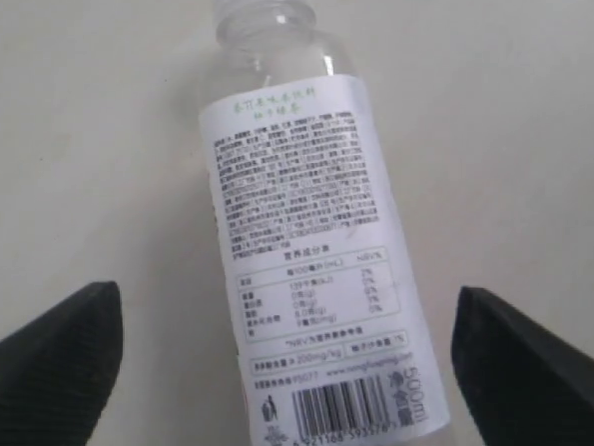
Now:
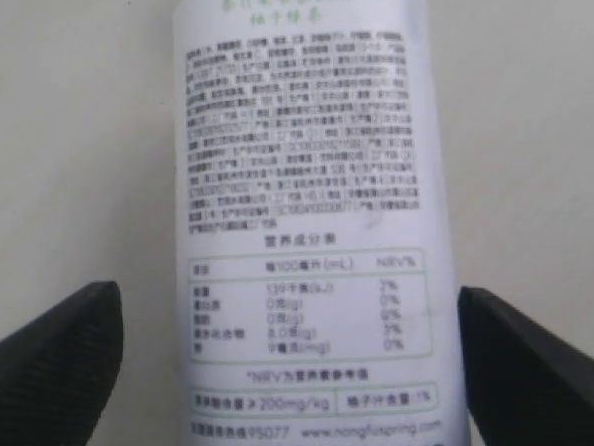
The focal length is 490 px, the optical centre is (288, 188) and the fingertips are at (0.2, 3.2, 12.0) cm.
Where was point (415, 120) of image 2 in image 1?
[368, 165]
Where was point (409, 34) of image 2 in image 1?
[356, 110]
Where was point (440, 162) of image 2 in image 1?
[390, 191]
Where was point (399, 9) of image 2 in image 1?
[347, 96]
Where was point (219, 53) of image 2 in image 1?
[237, 140]
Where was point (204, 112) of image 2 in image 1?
[232, 179]
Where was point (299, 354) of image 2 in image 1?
[317, 324]
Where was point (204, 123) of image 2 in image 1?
[233, 186]
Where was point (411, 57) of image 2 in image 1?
[359, 125]
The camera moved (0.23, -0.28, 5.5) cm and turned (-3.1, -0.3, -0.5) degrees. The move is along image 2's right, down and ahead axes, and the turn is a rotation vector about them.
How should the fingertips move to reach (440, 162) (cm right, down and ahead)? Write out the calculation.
In image 1: (390, 191)
Lens distortion: small
With the camera's turn undone = (390, 191) rotated by (3.1, 0.3, 0.5) degrees = (393, 165)
Shift in x = 393 − 440 = -47 px
Pixels from centre = 393 − 288 = 105 px
Depth = (focal length × move right − pixels from centre × move ahead) / shift = (490 × 0.23 − 105 × 5.5) / (-47) = (112.7 − 577.5) / (-47) = -464.8 / (-47) = 9.9 cm
Right of the camera = (x − centre x) × depth / focal length = (440 − 288) × 9.9 / 490 = 3.1 cm
Down from the camera = (y − centre y) × depth / focal length = (162 − 188) × 9.9 / 490 = -0.5 cm
Offset = (right, down, depth) − fingertips = (3.1, -0.5, 9.9) − (0.2, 3.2, 12.0) = (2.9, -3.7, -2.1) cm
Between the fingers? no
